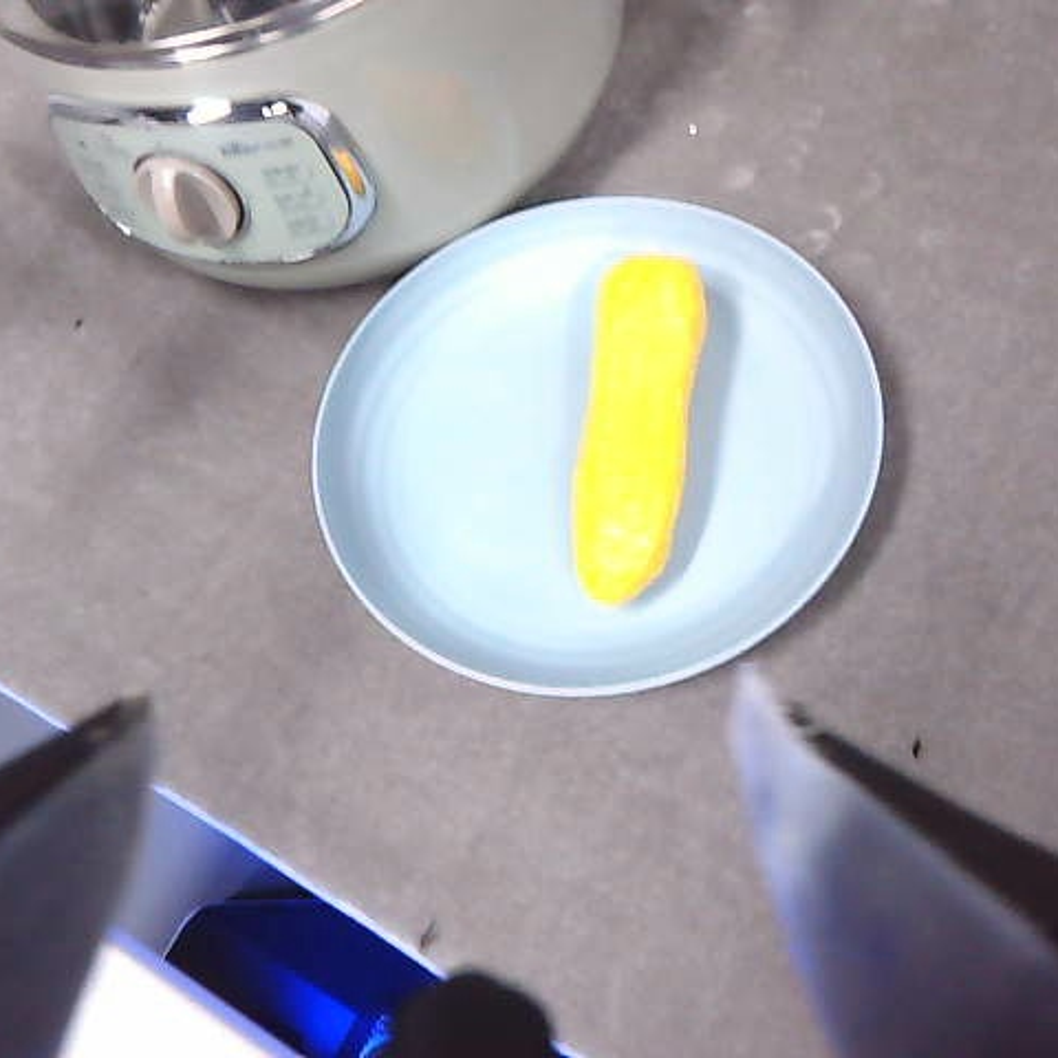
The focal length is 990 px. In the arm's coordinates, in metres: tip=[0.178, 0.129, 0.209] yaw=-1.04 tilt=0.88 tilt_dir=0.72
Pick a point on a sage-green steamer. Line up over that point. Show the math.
Sage-green steamer: at (459, 113)
Where the gripper would land: (585, 909)
Gap right in the image ≈ -0.024 m
Gap up in the image ≈ 0.255 m
Image right, in the arm's axes = (cos(yaw), sin(yaw)) = (cos(-1.04), sin(-1.04)) = (0.506, -0.862)
Image up, in the arm's axes = (-sin(yaw), cos(yaw)) = (0.862, 0.506)
Move = gap right * image right + gap up * image up = -0.024 * (0.506, -0.862) + 0.255 * (0.862, 0.506) = (0.208, 0.150) m
Goal = tip + move = (0.178, 0.129) + (0.208, 0.150) = (0.386, 0.279) m
Length of the move = sqrt(0.208^2 + 0.150^2) = 0.256 m
Lined up already (within 0.02 m)? 0.256 >= 0.02, so no
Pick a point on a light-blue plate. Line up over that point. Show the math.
Light-blue plate: at (437, 488)
Where the gripper would land: (585, 909)
Gap right in the image ≈ -0.048 m
Gap up in the image ≈ 0.150 m
Image right, in the arm's axes = (cos(yaw), sin(yaw)) = (cos(-1.04), sin(-1.04)) = (0.506, -0.862)
Image up, in the arm's axes = (-sin(yaw), cos(yaw)) = (0.862, 0.506)
Move = gap right * image right + gap up * image up = -0.048 * (0.506, -0.862) + 0.150 * (0.862, 0.506) = (0.105, 0.117) m
Goal = tip + move = (0.178, 0.129) + (0.105, 0.117) = (0.283, 0.246) m
Length of the move = sqrt(0.105^2 + 0.117^2) = 0.157 m
Lined up already (within 0.02 m)? 0.157 >= 0.02, so no
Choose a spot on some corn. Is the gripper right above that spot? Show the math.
Corn: at (638, 424)
Where the gripper would land: (585, 909)
Gap right in the image ≈ 0.028 m
Gap up in the image ≈ 0.147 m
Image right, in the arm's axes = (cos(yaw), sin(yaw)) = (cos(-1.04), sin(-1.04)) = (0.506, -0.862)
Image up, in the arm's axes = (-sin(yaw), cos(yaw)) = (0.862, 0.506)
Move = gap right * image right + gap up * image up = 0.028 * (0.506, -0.862) + 0.147 * (0.862, 0.506) = (0.141, 0.050) m
Goal = tip + move = (0.178, 0.129) + (0.141, 0.050) = (0.319, 0.179) m
Length of the move = sqrt(0.141^2 + 0.050^2) = 0.150 m
Lined up (within 0.02 m)? 0.150 >= 0.02, so no
